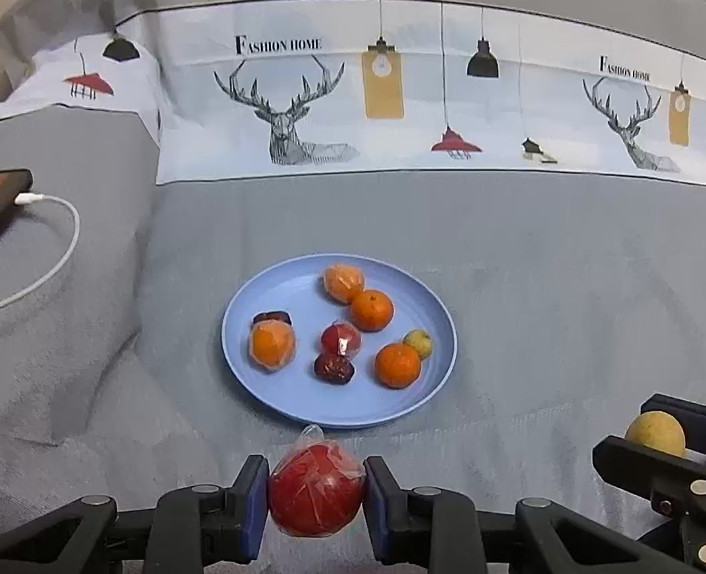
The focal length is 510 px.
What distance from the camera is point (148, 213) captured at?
0.45 m

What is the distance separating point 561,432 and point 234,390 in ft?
0.87

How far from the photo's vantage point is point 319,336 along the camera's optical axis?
0.43 metres

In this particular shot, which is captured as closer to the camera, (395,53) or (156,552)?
(156,552)

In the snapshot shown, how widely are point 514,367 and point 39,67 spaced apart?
25.71 inches

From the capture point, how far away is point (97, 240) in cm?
34.8

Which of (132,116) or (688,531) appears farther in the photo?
(132,116)

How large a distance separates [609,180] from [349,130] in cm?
40.8

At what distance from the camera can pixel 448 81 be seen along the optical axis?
28.72 inches

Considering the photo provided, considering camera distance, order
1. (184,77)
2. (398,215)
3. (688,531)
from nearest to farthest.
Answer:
(688,531) → (398,215) → (184,77)

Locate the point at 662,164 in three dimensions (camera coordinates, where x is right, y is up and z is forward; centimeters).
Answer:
(56.1, 23.6, 77.2)

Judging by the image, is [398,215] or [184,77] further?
[184,77]

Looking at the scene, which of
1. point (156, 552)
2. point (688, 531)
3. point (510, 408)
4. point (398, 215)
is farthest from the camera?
point (398, 215)

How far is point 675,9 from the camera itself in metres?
0.70

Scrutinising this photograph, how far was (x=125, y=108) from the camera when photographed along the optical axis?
0.52 metres

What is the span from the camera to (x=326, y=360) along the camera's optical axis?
0.39m

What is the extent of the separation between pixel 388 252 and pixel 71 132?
0.35 meters

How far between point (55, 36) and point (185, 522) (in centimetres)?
84.6

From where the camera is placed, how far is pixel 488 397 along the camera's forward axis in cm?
39.7

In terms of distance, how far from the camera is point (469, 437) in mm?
367

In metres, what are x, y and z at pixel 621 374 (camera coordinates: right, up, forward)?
(0.254, -0.075, 0.421)

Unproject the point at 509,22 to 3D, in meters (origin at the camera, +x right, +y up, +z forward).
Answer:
(0.252, 0.428, 0.702)

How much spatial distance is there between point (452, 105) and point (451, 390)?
0.51 meters
